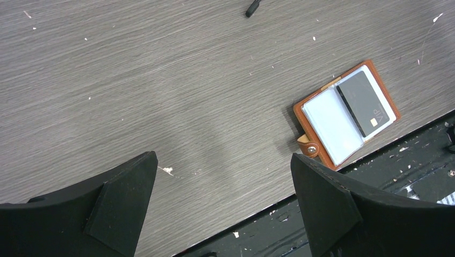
i'm wondering: would 0.3 meters forward take the fingertips past the dark card? -> Yep.
Advancing 0.2 meters: do the gripper fingertips stop short of the card holder located at (313, 149)? -> Nope.
In image coordinates, must the card holder located at (313, 149) move up or down to reach the dark card? -> Up.
Hey, the gripper's getting a bit close to the card holder located at (313, 149) — which way should it scoot sideways to back off? -> Left.
